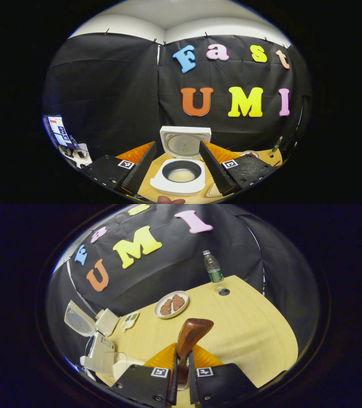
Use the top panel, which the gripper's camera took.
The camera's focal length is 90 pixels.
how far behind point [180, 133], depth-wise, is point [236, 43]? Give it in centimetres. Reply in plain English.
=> by 21.8 cm
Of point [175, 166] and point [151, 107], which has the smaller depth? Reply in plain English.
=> That would be point [175, 166].
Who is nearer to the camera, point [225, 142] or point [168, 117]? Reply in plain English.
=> Point [225, 142] is nearer the lens.
